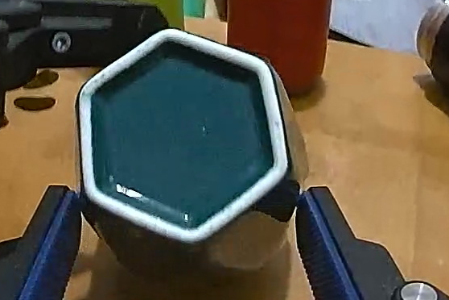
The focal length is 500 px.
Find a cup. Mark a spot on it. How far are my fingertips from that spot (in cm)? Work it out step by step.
Where the fingertips would meet: pixel (186, 213), depth ~ 12.9 cm
Cup: pixel (186, 152), depth ~ 9.7 cm
Forward = object depth - fingertip depth = 9.7 - 12.9 = -3.2 cm
Right of the fingertips ~ 0.0 cm
Down from the fingertips ~ -2.1 cm
Distance = sqrt(forward**2 + right**2 + down**2) = sqrt((-3.2)**2 + 0.0**2 + (-2.1)**2) = 3.8 cm
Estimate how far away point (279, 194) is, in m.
0.097
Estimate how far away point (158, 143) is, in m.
0.100
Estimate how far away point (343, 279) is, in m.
0.081
